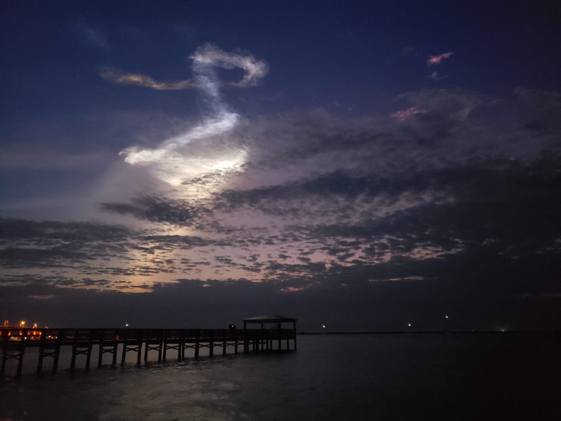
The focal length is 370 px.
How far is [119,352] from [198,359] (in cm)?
3453

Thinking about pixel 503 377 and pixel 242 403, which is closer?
pixel 242 403

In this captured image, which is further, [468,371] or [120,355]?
[120,355]

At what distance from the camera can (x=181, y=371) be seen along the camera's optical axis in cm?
3344

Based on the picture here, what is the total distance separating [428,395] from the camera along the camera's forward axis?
941 inches

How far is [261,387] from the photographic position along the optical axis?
26.0 meters

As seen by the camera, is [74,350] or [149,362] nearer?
[74,350]

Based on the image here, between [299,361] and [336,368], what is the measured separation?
8130 millimetres

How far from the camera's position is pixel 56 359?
32688 millimetres

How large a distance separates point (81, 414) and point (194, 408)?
5.07 meters

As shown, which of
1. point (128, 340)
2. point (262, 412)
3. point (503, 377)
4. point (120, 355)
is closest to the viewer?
point (262, 412)

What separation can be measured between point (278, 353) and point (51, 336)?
37.4 metres

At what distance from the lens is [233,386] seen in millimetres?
25750

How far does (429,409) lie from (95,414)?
1675 centimetres

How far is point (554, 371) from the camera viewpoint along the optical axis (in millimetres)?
37344

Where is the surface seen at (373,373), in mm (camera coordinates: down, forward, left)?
(15792, 36281, -9051)

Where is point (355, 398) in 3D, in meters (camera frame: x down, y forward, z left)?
(11.66, 23.27, -4.65)

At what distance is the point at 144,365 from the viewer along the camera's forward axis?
3828 cm

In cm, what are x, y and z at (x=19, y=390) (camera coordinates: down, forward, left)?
(1126, 2350, 1638)

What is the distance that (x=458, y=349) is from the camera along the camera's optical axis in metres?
79.9

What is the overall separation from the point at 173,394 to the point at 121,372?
1342 centimetres

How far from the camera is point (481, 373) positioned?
36219mm

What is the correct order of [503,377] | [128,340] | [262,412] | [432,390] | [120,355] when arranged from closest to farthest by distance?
1. [262,412]
2. [432,390]
3. [503,377]
4. [128,340]
5. [120,355]
